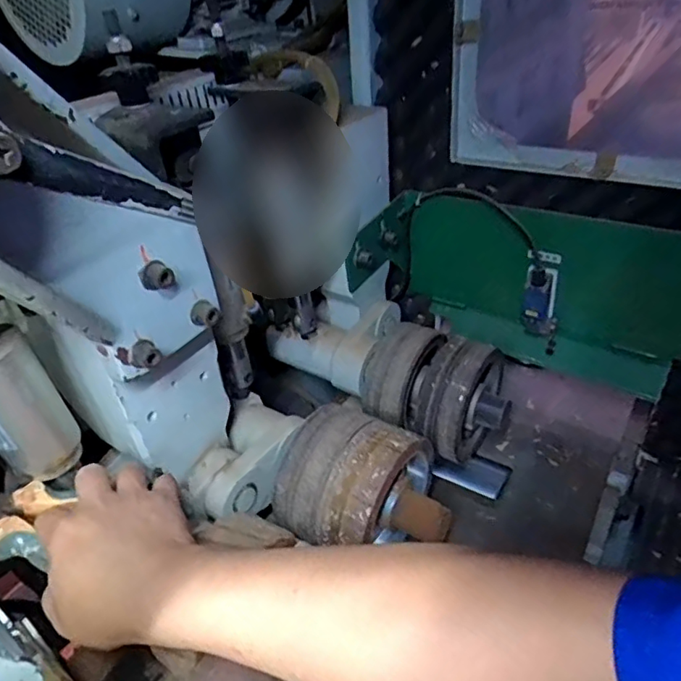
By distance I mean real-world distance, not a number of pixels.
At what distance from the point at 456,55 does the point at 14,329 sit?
0.520 metres

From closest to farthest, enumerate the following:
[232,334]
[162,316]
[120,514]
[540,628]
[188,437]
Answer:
[540,628] → [120,514] → [162,316] → [188,437] → [232,334]

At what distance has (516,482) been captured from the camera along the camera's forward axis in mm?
655

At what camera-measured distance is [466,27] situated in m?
0.587

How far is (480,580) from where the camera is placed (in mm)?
248

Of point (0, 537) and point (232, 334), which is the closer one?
point (0, 537)

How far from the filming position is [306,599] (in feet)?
0.907

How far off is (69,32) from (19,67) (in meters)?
0.515

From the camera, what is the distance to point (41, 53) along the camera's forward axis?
687 mm

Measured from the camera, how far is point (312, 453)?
1.620ft

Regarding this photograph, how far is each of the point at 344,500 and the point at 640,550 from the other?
0.399 m

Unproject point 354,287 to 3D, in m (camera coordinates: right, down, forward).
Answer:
(0.018, -0.065, 0.665)

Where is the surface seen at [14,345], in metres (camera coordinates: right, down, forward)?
(-0.225, 0.003, 0.371)

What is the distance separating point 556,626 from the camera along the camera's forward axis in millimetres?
227

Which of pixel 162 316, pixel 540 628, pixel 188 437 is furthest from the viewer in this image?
pixel 188 437

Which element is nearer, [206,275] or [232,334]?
[206,275]

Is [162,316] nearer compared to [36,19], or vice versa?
[162,316]

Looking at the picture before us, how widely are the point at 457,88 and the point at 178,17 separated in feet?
1.276

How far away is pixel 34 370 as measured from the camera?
386 millimetres

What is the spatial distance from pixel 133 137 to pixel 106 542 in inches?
11.28

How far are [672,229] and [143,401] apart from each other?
1.750ft

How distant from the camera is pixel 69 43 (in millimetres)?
649

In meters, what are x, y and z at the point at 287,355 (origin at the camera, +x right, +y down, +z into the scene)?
(-0.071, 0.020, 0.715)
